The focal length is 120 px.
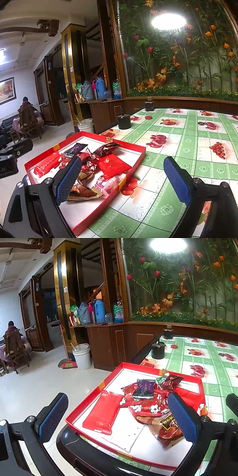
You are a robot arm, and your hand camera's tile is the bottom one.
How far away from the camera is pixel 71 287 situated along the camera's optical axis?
1760 millimetres

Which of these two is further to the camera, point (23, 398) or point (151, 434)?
point (23, 398)

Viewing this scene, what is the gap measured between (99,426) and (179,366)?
0.36 metres

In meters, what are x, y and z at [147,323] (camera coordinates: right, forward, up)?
(0.362, 1.429, 0.420)

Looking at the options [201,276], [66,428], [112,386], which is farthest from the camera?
[201,276]

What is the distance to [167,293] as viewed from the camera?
1.22 metres

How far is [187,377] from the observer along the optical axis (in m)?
0.31

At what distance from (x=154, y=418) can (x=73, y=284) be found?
7.687 ft

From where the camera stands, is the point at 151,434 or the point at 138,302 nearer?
the point at 151,434

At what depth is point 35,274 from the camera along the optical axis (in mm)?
2193

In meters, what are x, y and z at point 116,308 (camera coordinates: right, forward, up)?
(-0.034, 1.579, 0.684)

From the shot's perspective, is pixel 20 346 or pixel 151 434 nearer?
pixel 151 434

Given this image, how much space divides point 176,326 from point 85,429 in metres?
1.40

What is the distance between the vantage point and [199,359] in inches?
17.27

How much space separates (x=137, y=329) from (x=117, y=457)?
1.52 metres

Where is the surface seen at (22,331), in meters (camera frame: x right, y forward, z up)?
(-3.725, 3.367, 1.022)

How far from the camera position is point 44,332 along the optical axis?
3112 millimetres

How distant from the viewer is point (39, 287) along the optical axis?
2.55 metres

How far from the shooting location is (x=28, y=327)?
136.05 inches

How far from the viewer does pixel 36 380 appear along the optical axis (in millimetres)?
1794

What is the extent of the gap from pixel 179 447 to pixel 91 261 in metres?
4.91

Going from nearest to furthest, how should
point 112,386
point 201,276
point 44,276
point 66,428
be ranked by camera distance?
point 66,428 → point 112,386 → point 201,276 → point 44,276

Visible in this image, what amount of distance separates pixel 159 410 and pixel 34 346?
175.51 inches
